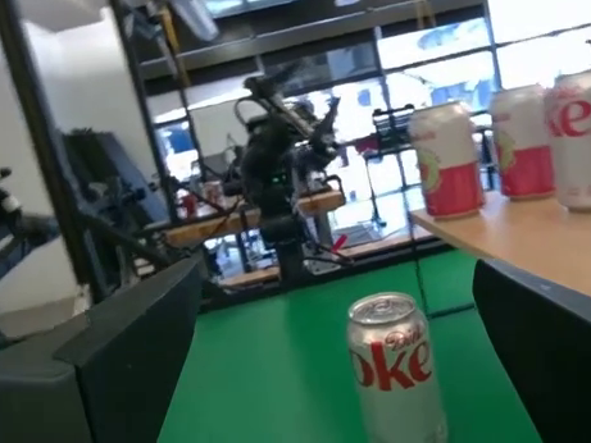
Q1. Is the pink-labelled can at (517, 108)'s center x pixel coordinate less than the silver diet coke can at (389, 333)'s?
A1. no

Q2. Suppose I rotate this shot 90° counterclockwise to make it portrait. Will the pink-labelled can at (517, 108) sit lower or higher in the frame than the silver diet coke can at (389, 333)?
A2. higher

